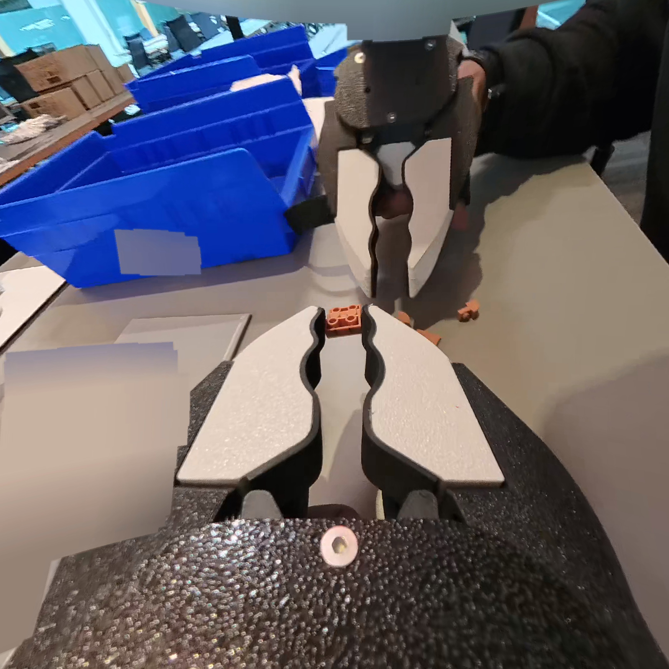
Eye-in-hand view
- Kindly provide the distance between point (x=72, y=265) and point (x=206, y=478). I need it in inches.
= 15.2
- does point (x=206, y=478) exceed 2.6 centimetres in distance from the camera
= yep
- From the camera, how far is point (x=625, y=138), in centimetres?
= 30.1
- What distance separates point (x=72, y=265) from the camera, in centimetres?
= 33.6
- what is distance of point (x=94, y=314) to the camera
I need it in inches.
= 12.8
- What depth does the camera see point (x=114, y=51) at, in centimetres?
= 489.2
